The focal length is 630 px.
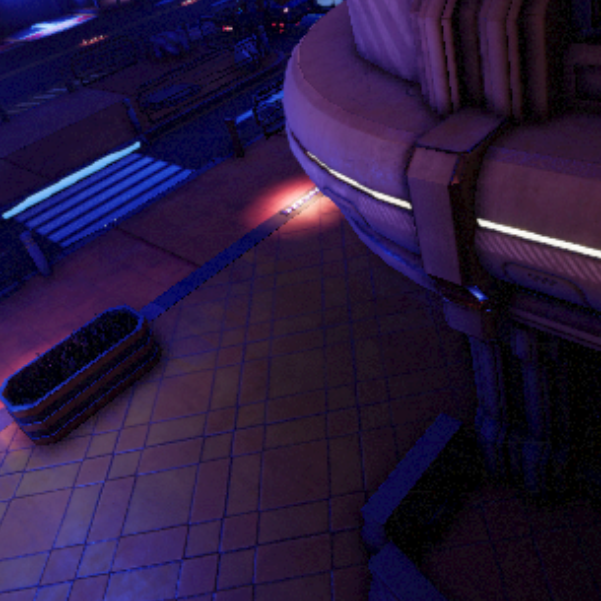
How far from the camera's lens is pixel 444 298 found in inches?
203

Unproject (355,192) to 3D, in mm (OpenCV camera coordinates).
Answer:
(474, -926, 5173)

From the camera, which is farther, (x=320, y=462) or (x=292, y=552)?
(x=320, y=462)

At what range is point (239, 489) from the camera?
27.8 ft

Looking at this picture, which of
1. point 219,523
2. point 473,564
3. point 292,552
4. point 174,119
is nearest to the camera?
point 473,564

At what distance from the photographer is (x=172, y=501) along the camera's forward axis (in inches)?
340

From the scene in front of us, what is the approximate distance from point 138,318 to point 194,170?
7.39 meters

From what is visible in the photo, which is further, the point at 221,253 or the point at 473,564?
the point at 221,253

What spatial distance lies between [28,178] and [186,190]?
237 inches

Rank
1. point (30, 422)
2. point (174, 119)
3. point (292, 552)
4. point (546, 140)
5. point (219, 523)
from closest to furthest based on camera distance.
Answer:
point (546, 140), point (292, 552), point (219, 523), point (30, 422), point (174, 119)

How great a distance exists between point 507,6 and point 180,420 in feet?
24.7

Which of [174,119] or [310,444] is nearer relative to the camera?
[310,444]

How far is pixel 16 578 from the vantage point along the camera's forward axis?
27.7ft

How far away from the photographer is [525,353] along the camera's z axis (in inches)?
227

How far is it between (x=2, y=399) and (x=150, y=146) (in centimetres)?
1106

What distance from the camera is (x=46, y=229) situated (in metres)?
16.3

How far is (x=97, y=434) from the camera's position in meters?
9.94

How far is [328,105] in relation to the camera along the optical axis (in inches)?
214

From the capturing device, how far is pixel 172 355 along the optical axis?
10880 millimetres

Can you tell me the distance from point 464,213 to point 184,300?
8481 mm

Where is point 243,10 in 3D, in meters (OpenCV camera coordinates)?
(-2.35, -12.22, 25.45)

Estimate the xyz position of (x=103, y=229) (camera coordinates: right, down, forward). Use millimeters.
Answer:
(-4523, -1753, 15093)

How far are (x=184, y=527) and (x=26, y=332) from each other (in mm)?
6077
